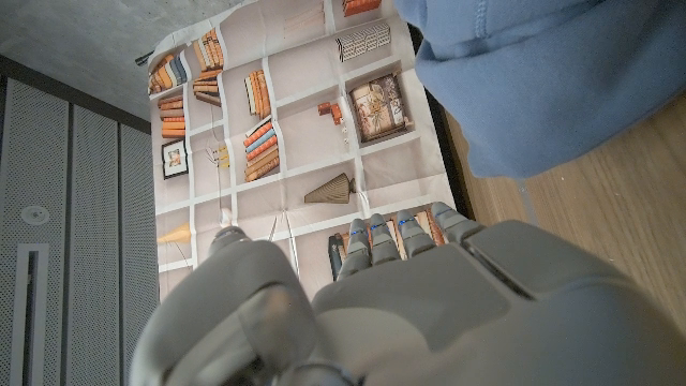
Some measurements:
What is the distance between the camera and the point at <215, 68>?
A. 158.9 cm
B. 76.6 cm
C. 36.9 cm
B. 76.6 cm
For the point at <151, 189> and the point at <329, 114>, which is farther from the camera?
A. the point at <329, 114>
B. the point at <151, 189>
B. the point at <151, 189>
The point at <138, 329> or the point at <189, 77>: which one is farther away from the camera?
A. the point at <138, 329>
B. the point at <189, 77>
A. the point at <138, 329>
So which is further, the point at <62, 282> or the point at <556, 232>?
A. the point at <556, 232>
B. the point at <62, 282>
B. the point at <62, 282>
